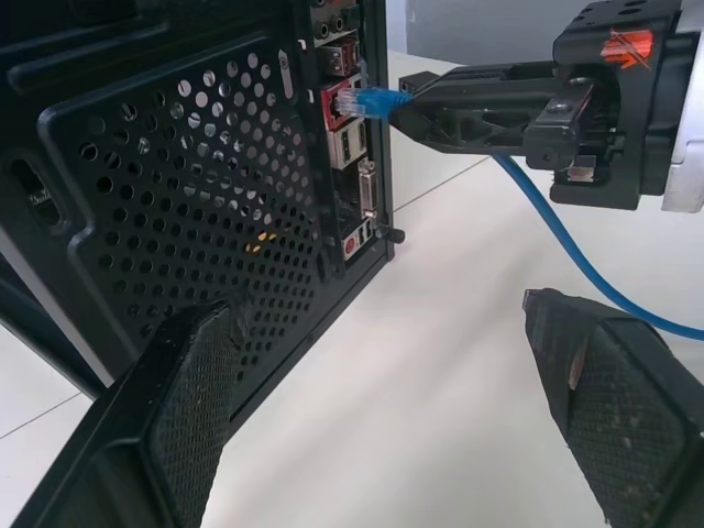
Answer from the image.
### How far away does the spot at (244, 429) sit from the point where this was shot?
In camera coordinates, the spot at (244, 429) has a depth of 22.7 cm.

### the depth at the spot at (171, 473)?
By my estimate, the spot at (171, 473) is 6.2 cm from the camera.

### What distance is the spot at (105, 68) from the camera at?
The spot at (105, 68) sits 12.0 cm from the camera.

### What's the distance from my viewpoint to the spot at (172, 45)?
The z-distance from the camera to the spot at (172, 45) is 13.4 cm.

### How far apart, point to point, are the spot at (172, 45) and the spot at (105, 68)?
The straight-line distance between the spot at (172, 45) and the spot at (105, 68) is 2.3 cm.

### Estimate the camera's range to the spot at (446, 186).
From the viewpoint of this photo, the spot at (446, 186) is 38.1 cm away.

### i need the depth for the spot at (333, 353)
The spot at (333, 353) has a depth from the camera of 26.0 cm.

